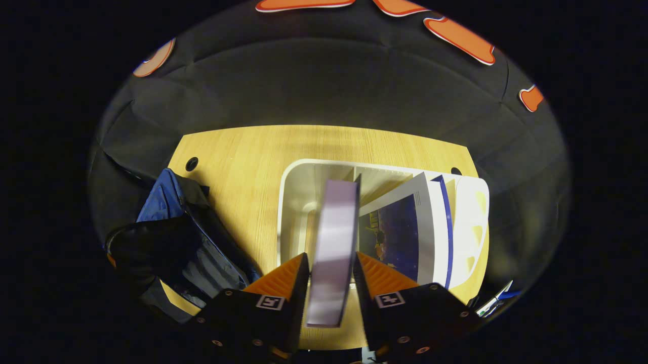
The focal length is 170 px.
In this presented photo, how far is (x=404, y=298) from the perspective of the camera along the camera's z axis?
0.059m

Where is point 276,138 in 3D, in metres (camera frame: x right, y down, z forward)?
(-0.137, -0.150, 0.418)

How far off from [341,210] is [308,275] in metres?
0.077

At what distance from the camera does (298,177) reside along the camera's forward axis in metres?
0.225

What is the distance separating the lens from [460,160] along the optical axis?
0.414 metres

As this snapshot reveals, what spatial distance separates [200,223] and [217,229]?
0.050m

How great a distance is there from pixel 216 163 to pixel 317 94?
35.1cm

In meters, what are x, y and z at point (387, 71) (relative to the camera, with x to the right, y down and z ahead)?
(0.106, -0.224, 0.195)

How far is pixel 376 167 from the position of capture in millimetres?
192

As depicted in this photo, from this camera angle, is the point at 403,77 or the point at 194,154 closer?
the point at 403,77

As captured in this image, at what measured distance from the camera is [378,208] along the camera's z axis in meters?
0.224

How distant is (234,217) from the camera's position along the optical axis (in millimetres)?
345

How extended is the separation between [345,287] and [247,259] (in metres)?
0.259

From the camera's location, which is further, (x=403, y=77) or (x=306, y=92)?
(x=306, y=92)

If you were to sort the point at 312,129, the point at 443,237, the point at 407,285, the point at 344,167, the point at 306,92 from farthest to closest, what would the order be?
the point at 312,129, the point at 306,92, the point at 344,167, the point at 443,237, the point at 407,285

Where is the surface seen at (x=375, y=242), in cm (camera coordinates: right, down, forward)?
(7.3, 9.4, 21.9)

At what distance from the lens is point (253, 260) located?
1.031ft

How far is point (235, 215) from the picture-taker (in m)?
0.347

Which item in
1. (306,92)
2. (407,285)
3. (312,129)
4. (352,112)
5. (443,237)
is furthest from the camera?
(312,129)

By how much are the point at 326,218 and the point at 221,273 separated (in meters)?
0.386

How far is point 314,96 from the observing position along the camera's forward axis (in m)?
0.295

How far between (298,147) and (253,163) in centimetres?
12.9

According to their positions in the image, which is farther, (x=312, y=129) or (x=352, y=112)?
(x=312, y=129)
